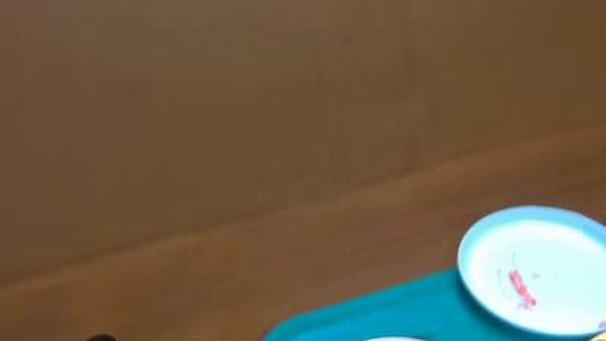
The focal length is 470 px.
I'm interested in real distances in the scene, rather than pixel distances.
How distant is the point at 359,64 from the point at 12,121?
470mm

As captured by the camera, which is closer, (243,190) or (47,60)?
(47,60)

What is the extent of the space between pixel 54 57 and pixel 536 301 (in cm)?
63.9

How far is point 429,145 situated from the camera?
2.555 feet

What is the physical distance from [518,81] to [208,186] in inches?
20.91

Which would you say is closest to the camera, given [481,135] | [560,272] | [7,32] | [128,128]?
[560,272]

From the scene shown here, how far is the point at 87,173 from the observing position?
2.276 feet

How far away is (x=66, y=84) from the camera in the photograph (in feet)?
2.110

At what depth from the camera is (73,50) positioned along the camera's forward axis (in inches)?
24.76

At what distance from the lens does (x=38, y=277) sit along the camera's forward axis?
0.708 meters

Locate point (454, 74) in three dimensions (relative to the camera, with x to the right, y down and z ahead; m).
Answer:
(0.241, -0.152, 0.738)

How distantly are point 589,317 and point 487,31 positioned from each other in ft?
1.514

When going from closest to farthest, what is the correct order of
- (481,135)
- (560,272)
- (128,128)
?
(560,272) → (128,128) → (481,135)

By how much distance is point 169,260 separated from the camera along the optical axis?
682mm

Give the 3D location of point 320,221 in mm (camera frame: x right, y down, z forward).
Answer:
(28, 76, 700)

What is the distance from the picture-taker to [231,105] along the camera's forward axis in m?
0.692

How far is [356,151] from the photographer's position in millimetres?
758

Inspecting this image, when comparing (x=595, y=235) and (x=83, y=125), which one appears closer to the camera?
(x=595, y=235)

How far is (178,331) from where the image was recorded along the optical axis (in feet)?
1.816

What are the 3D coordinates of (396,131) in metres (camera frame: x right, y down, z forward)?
(0.152, -0.063, 0.758)

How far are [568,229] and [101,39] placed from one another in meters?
0.624

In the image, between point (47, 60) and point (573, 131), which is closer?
point (47, 60)

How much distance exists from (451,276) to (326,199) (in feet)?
0.898
